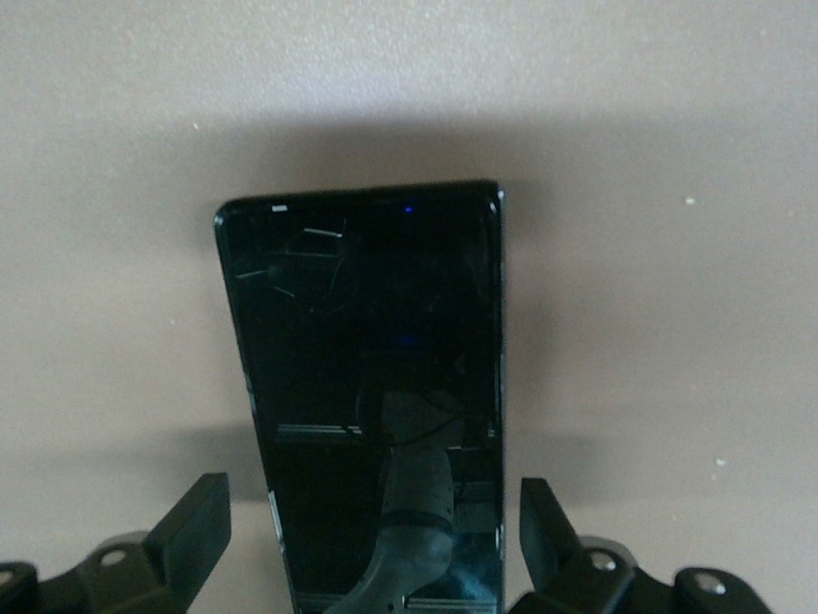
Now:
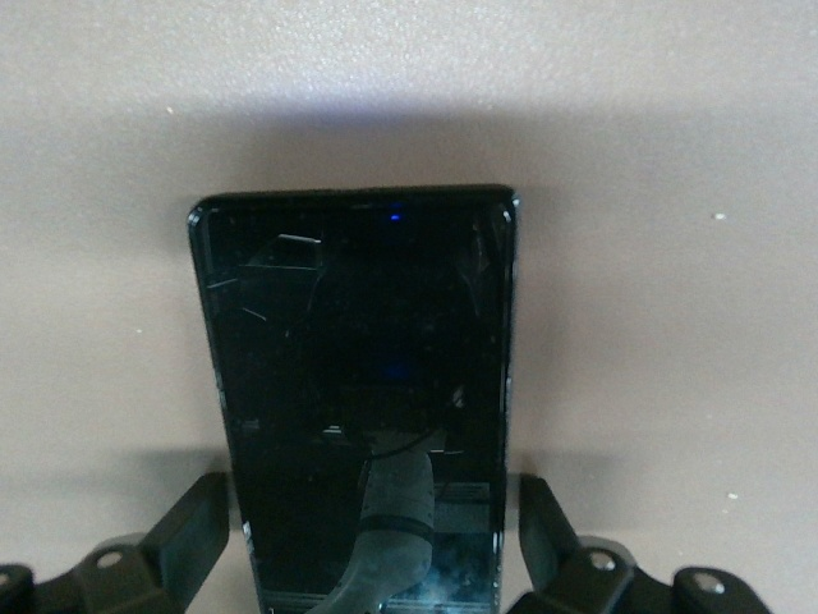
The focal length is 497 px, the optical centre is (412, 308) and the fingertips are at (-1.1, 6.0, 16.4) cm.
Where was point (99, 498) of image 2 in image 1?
[138, 476]
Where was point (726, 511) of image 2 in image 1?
[714, 477]
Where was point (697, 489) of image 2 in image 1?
[686, 456]
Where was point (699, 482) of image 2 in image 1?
[688, 450]
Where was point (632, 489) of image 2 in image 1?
[624, 457]
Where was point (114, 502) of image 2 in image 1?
[151, 480]
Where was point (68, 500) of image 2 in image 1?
[111, 478]
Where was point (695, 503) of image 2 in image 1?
[684, 470]
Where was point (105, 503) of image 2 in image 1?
[143, 481]
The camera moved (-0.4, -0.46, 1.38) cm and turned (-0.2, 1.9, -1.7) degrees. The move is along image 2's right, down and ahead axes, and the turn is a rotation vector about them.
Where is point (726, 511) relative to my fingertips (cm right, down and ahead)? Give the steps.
In image 1: (714, 477)
Lens distortion: small
With the camera's turn undone = (714, 477) rotated by (0.2, -1.9, 1.7) degrees = (687, 480)
Disparity in x = 687 - 726 = -39 px
Pixels from centre = 687 - 412 = 275 px
Depth = (focal length × move right - pixels from centre × move ahead) / disparity = (497 × (-0.4) - 275 × 1.38) / (-39) = (-198.8 - 379.5) / (-39) = -578.3 / (-39) = 14.8 cm
Right of the camera ≈ 9.5 cm
Down from the camera ≈ 6.1 cm
Offset = (right, down, depth) - fingertips = (9.5, 6.1, 14.8) - (-1.1, 6.0, 16.4) = (10.6, 0.1, -1.6) cm
Between the fingers? no
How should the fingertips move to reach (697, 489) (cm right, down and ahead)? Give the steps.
In image 1: (686, 456)
Lens distortion: small
With the camera's turn undone = (686, 456) rotated by (0.2, -1.9, 1.7) degrees = (660, 459)
Disparity in x = 660 - 697 = -37 px
Pixels from centre = 660 - 412 = 248 px
Depth = (focal length × move right - pixels from centre × move ahead) / disparity = (497 × (-0.4) - 248 × 1.38) / (-37) = (-198.8 - 342.24) / (-37) = -541.04 / (-37) = 14.6 cm
Right of the camera ≈ 8.5 cm
Down from the camera ≈ 5.4 cm
Offset = (right, down, depth) - fingertips = (8.5, 5.4, 14.6) - (-1.1, 6.0, 16.4) = (9.6, -0.6, -1.8) cm
Between the fingers? no
